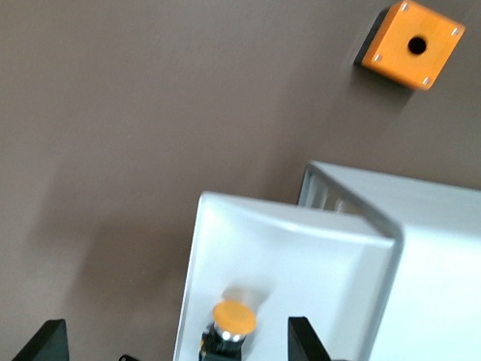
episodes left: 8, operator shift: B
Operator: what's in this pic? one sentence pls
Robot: A wrist-camera view of a white drawer pulled out with an orange-capped push button inside, and an orange box with a round hole on the surface nearby.
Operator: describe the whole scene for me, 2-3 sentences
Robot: A white drawer is pulled out of its white housing on a plain brownish-grey surface, and a push button with an orange cap sits inside it. An orange box with a dark round hole and a black base is on the surface near the top right. Dark gripper parts show along the bottom edge.
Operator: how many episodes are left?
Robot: 8 episodes
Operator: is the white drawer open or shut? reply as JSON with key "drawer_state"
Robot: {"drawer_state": "open"}
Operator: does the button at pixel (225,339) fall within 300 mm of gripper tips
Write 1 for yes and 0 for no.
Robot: 1
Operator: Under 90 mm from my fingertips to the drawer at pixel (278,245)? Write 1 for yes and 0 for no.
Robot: 0
